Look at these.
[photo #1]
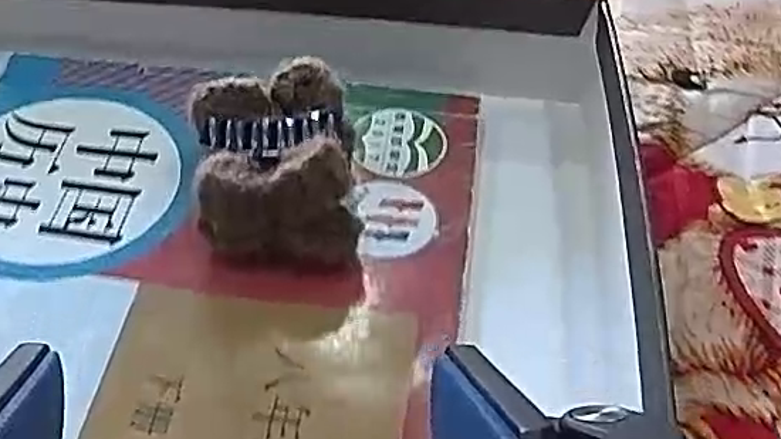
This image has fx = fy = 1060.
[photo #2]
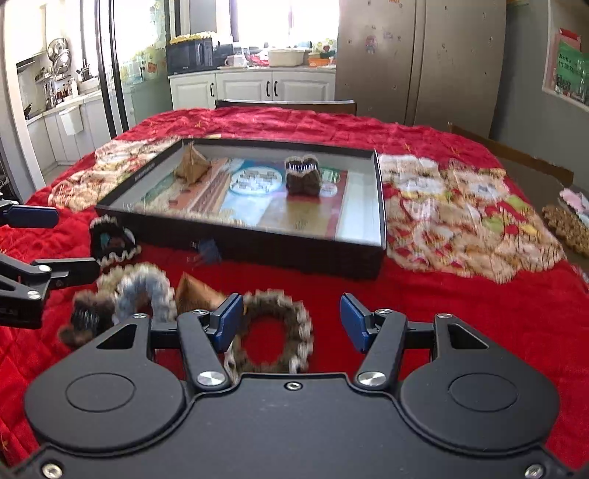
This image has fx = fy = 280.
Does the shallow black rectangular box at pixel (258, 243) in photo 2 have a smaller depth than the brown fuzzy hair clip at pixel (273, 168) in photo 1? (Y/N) Y.
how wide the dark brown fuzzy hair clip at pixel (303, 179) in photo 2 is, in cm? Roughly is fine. 4 cm.
